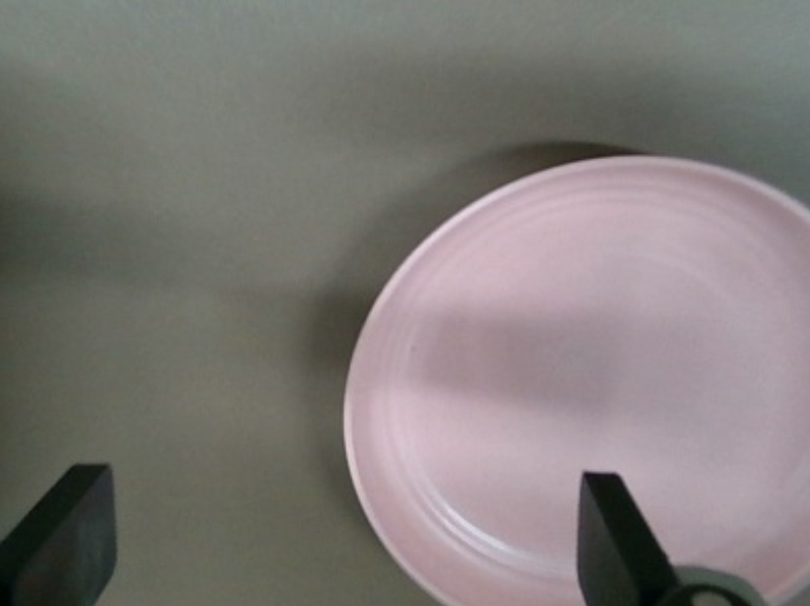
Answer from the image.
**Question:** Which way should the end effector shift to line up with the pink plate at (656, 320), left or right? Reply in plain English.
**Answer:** The pink plate at (656, 320) is positioned to the gripper's right.

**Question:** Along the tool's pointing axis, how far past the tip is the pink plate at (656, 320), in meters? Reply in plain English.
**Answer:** Measured along the approach axis, the fingertips are short of the pink plate at (656, 320) by 0.133 m.

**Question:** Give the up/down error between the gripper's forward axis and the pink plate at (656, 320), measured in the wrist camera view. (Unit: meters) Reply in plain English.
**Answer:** The up/down move of the end effector in its own frame that lines it up with the pink plate at (656, 320) is 0.012 m up.

